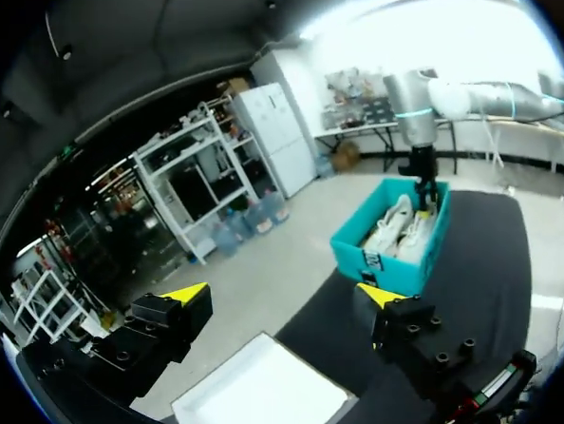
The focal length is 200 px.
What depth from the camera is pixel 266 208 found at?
260.4 centimetres

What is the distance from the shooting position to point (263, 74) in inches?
121.37

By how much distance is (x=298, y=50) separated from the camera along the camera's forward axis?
2.930 metres

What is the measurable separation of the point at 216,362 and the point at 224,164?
2.693 m

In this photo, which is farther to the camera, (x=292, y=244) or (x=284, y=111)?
(x=284, y=111)

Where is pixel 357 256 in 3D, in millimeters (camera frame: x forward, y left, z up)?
(510, -205, -120)

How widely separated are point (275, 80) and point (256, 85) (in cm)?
55.1

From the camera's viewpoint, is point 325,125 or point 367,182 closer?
point 367,182

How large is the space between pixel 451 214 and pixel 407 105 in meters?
0.536

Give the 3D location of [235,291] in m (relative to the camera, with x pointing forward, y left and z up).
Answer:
(1.914, 0.475, -0.815)

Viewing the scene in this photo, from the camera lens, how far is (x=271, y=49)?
2.622 metres

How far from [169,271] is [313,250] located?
2.394 m

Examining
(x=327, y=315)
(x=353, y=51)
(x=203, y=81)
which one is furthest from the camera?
(x=203, y=81)

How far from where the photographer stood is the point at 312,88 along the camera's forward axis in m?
3.220

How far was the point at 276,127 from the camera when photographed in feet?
9.755

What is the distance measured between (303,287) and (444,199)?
4.556ft

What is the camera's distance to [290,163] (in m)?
3.200

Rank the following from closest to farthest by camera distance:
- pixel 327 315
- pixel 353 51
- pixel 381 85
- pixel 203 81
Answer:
pixel 327 315 → pixel 381 85 → pixel 353 51 → pixel 203 81

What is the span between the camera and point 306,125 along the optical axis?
322.4 cm

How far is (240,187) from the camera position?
2883mm

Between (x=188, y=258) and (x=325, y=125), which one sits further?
(x=325, y=125)

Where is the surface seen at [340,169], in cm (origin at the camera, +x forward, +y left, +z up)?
(334.0, -101.5, 73.7)

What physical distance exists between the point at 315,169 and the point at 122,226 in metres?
3.854
